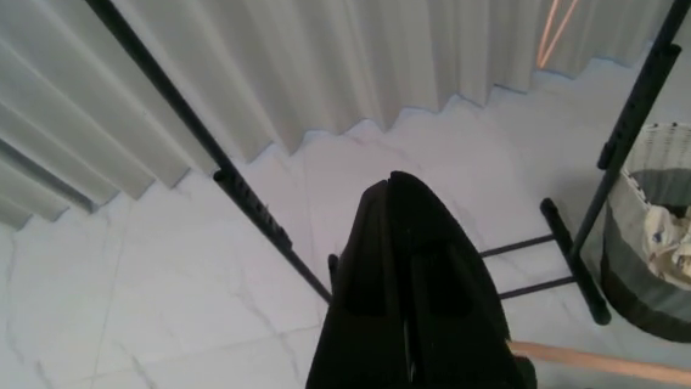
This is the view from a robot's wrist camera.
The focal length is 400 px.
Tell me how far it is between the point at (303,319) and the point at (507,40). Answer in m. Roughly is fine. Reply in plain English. I get 1.2 m.
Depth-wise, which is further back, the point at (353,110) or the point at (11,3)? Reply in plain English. The point at (353,110), by depth.
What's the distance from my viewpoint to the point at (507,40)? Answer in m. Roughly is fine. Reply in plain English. 1.4 m from the camera.
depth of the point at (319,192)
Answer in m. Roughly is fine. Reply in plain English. The camera is 1.5 m from the point at (319,192).
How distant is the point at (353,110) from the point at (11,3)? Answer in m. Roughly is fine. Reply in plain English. About 1.1 m, straight-line.
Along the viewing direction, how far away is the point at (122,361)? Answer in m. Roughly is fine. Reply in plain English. 1.3 m from the camera.
